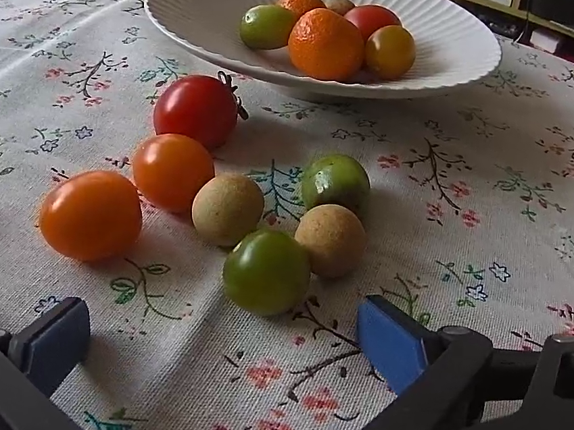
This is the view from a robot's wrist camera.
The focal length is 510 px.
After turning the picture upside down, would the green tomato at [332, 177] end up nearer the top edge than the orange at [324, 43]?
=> yes
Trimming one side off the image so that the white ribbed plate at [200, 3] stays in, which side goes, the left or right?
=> right
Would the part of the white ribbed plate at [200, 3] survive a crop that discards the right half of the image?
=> yes
